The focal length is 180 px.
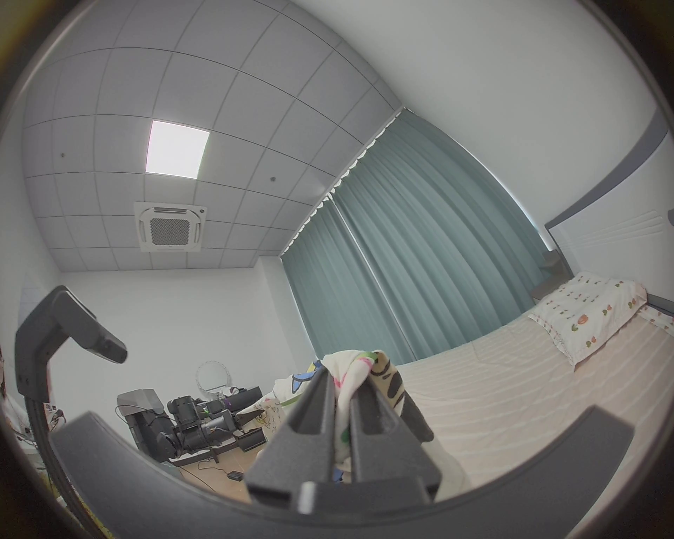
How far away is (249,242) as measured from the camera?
289.1cm

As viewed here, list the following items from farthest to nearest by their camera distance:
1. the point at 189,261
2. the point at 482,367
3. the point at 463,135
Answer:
1. the point at 189,261
2. the point at 463,135
3. the point at 482,367

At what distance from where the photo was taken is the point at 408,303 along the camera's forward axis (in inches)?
73.49

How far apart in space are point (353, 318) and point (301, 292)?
120.4cm

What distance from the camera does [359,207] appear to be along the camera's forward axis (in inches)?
89.90

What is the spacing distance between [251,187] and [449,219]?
2266mm

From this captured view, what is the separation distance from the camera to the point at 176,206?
163.0 cm

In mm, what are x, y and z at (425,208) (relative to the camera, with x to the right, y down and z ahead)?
(912, -629, 1709)

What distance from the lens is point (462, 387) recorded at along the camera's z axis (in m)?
0.688

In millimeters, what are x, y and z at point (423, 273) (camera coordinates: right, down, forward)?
(886, 36, 1751)

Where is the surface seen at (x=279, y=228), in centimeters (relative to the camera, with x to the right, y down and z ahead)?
(-95.8, -69.6, 294.2)

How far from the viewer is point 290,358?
2.709 m

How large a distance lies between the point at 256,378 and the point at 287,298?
1.454 metres

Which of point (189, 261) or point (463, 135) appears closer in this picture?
point (463, 135)

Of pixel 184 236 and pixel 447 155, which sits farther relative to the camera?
pixel 184 236

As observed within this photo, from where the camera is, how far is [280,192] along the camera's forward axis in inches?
89.99

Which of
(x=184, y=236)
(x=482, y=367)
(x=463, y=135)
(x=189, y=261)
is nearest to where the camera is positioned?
(x=482, y=367)

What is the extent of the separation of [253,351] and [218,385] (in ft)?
2.558

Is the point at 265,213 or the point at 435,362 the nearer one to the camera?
the point at 435,362

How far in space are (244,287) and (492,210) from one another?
3.797 m

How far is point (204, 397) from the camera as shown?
1.814 metres

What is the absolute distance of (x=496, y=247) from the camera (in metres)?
1.273

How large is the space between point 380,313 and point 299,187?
1971mm
